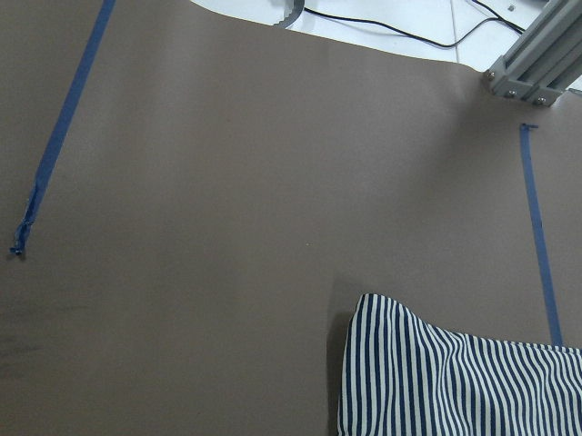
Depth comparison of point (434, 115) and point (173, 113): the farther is point (434, 115).
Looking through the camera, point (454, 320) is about 12.6 in away.
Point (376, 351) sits 11.2 in from the camera.
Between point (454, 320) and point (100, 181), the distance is 11.1 in.
